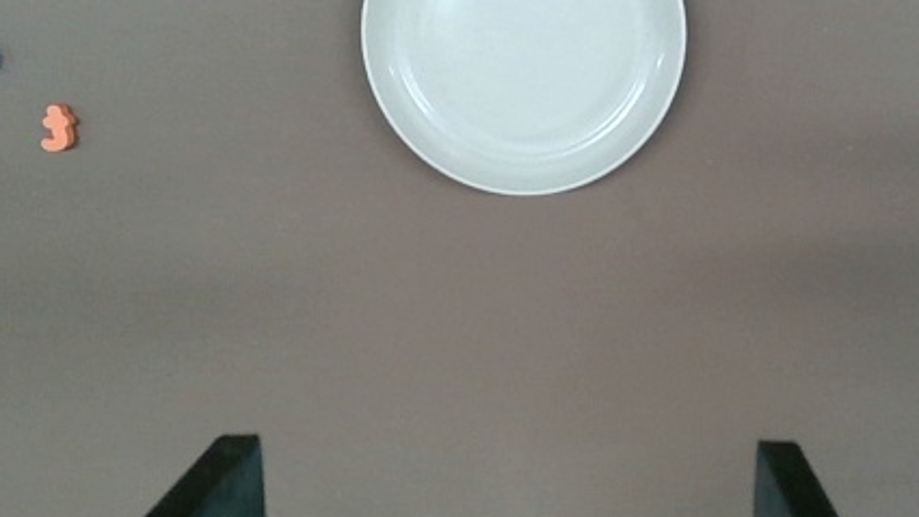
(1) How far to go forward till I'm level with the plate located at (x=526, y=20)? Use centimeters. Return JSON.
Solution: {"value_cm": 37.9}
